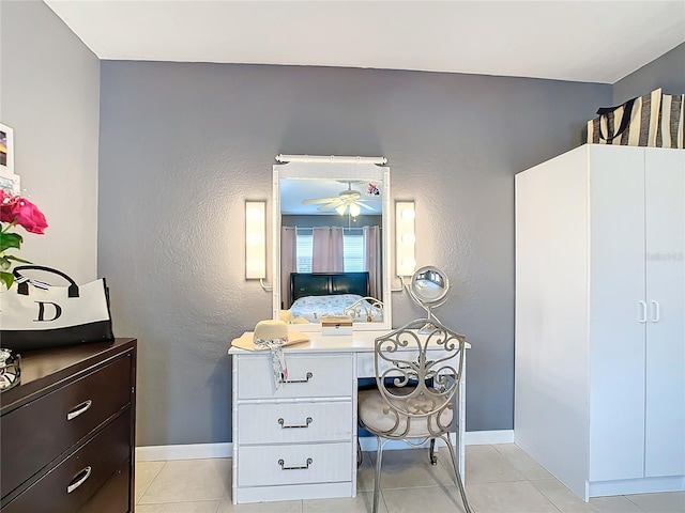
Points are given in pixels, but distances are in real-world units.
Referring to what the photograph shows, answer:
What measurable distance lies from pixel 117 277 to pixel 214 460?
4.23ft

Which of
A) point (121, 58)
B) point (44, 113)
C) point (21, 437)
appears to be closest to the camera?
point (21, 437)

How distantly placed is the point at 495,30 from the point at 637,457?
239 centimetres

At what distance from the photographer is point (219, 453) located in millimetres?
2463

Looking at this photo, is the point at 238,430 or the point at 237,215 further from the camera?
the point at 237,215

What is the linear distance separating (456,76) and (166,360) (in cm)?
265

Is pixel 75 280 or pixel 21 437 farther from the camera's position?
pixel 75 280

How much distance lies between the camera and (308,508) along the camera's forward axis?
1934 millimetres

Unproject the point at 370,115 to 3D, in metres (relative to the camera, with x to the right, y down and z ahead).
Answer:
(0.19, -0.93, 2.57)

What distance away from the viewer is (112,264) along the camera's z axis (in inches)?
95.2

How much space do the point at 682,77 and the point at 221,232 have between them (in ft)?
9.49

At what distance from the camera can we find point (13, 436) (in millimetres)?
1075

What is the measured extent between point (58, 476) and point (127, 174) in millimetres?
1747

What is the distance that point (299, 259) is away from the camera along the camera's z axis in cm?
250

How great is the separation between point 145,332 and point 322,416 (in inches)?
49.5

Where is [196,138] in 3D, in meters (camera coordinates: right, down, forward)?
(-0.92, -0.75, 2.46)

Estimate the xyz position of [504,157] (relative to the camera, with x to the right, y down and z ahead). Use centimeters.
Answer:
(111, -68, 267)

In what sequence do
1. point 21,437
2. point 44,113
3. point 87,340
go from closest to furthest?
1. point 21,437
2. point 87,340
3. point 44,113

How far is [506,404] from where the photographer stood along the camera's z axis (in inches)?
104

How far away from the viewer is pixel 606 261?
2004mm

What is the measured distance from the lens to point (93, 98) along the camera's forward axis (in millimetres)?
2365

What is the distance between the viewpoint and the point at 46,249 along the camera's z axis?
77.2 inches
